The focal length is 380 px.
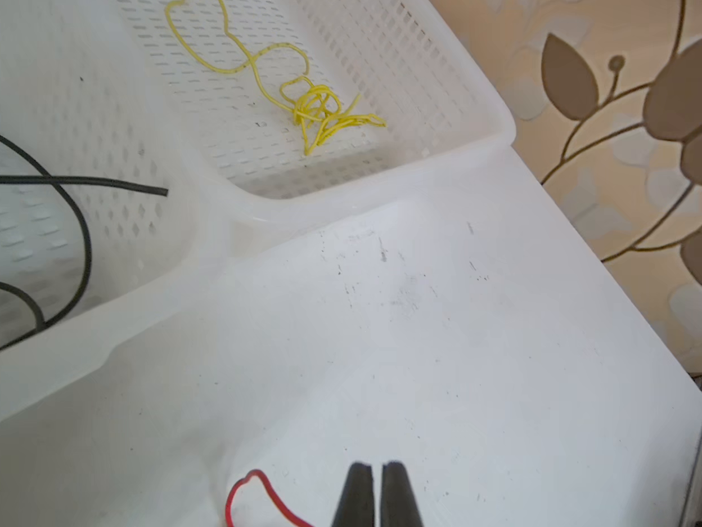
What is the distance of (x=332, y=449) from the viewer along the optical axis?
0.236 metres

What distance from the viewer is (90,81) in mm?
187

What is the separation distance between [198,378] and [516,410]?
24.4 cm

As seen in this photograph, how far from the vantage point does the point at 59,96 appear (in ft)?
0.700

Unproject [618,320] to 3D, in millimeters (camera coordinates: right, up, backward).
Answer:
(311, -62, -413)

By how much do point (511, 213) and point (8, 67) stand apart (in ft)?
1.421

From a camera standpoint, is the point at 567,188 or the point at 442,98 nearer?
the point at 442,98

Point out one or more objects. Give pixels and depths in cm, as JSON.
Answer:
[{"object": "table", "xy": [422, 370], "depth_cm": 28.5}]

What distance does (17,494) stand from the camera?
0.178 metres

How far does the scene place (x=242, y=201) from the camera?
0.524 feet

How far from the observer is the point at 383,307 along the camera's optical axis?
0.976 ft

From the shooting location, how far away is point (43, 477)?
18.4cm

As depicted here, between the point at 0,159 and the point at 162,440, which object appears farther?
the point at 0,159

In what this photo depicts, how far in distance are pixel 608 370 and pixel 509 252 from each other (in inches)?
5.96

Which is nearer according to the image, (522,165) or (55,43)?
(55,43)

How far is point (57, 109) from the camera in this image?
0.723ft

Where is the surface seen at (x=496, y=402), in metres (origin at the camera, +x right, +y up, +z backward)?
(0.120, -0.106, -0.298)

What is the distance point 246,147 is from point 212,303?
0.405ft
